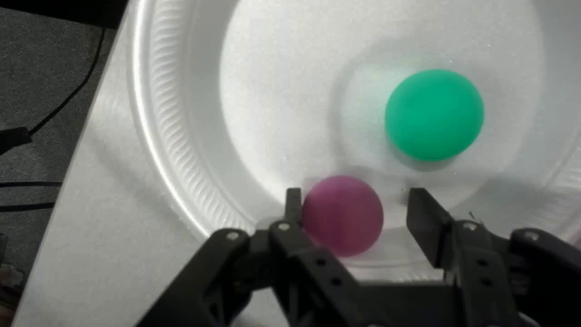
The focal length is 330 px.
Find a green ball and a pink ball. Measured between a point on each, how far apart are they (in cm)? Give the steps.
Green ball: pixel (434, 115), depth ≈ 13.8 cm
Pink ball: pixel (343, 216), depth ≈ 16.1 cm
Offset in the image plane ≈ 5.7 cm
Depth offset = 16.1 - 13.8 = 2.3 cm
Total distance = sqrt(offset in the image plane^2 + depth offset^2) = sqrt(5.7^2 + 2.3^2) = 6.1 cm
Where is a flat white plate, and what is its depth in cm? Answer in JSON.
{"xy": [170, 118], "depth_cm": 16.3}
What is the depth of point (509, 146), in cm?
16.6
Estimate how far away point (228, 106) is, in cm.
17.5
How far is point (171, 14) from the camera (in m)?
0.15
